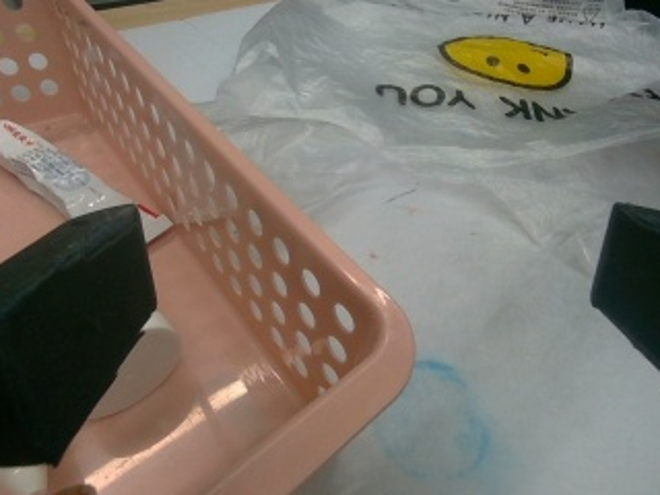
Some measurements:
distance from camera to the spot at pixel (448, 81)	35.5 cm
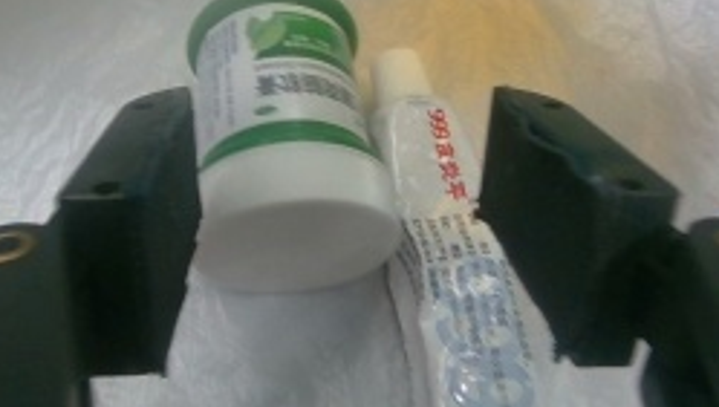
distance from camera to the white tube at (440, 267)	12.7 cm
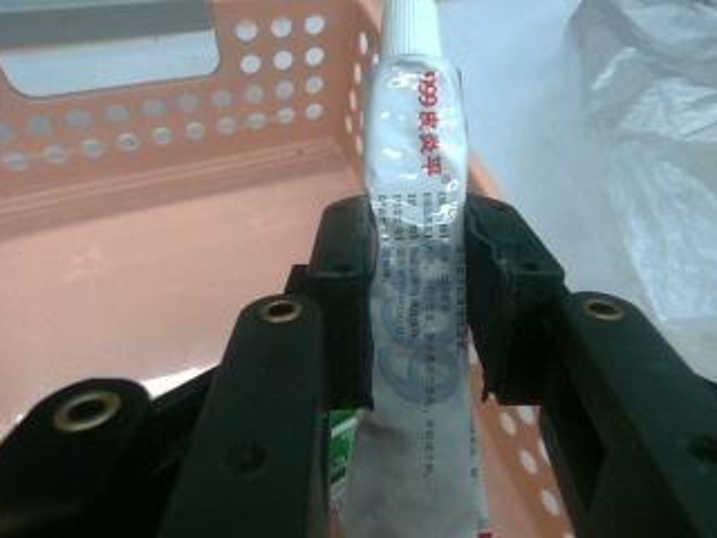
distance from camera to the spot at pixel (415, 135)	9.3 cm
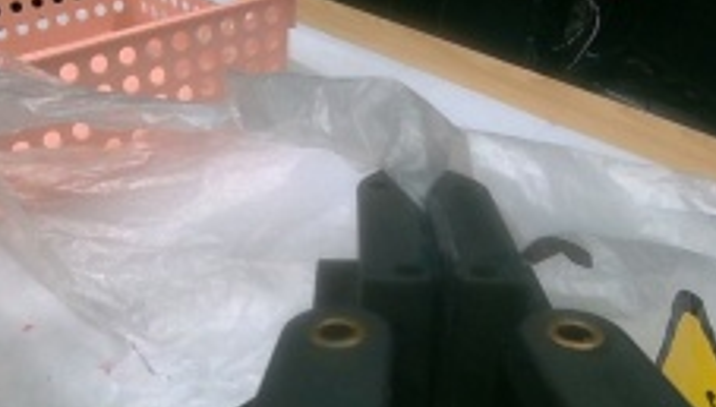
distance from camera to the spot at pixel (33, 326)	28.1 cm
